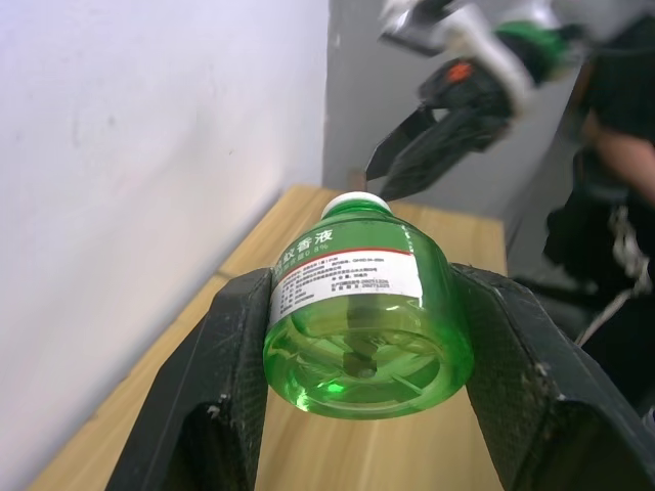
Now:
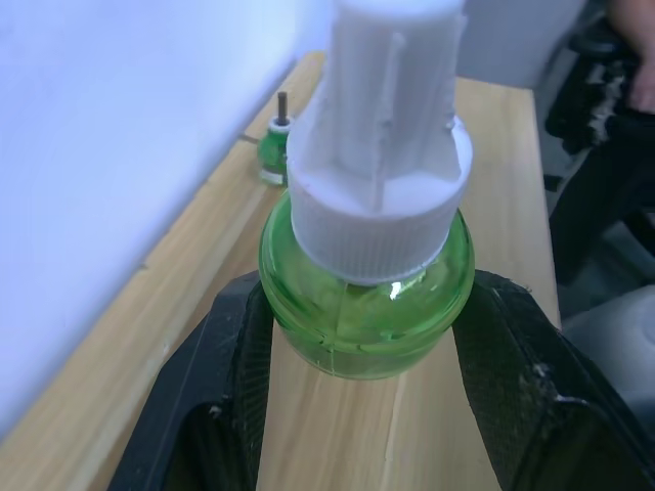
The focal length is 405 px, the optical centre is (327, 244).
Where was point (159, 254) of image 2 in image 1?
[112, 396]
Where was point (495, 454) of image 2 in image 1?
on the gripper
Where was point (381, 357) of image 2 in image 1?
moved
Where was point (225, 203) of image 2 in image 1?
hidden
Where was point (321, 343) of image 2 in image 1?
moved
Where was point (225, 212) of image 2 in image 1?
hidden
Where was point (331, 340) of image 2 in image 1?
moved
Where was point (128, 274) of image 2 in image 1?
[78, 417]
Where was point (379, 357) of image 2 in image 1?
moved
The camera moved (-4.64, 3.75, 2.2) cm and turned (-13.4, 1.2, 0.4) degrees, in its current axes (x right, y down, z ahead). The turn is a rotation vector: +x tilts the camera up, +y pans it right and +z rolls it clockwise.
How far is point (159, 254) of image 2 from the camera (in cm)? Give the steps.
In image 1: (112, 396)
Lens distortion: small
With the camera's turn undone = (112, 396) rotated by (13.4, -1.2, -0.4) degrees = (114, 297)
Shift in x = 114 − 159 = -45 px
Pixels from centre = 114 − 327 = -213 px
Depth = (focal length × move right − pixels from centre × move ahead) / shift = (405 × (-4.64) − (-213) × 2.2) / (-45) = (-1879.2 − (-468.6)) / (-45) = -1410.6 / (-45) = 31.3 cm
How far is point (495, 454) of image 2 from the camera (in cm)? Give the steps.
In image 1: it moves with the camera, so can't triangulate
Depth by eye ≈ 7.0 cm
